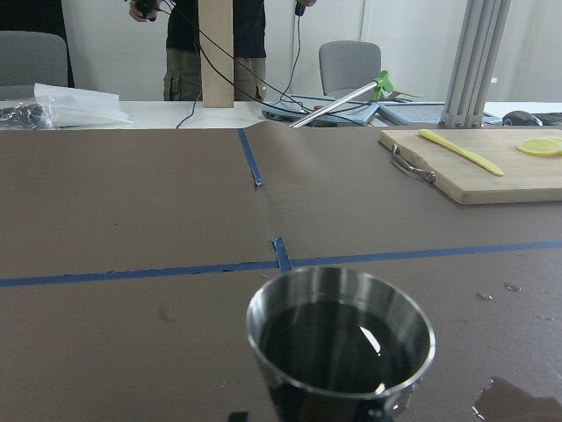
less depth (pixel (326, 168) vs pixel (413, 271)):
Pixel (413, 271).
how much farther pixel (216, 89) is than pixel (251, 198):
77.8 cm.
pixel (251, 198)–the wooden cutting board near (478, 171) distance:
27.9 cm.
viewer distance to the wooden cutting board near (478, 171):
49.7 cm.
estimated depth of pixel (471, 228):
40.3 cm.
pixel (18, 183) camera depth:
45.6 cm.
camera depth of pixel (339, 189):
47.4 cm.
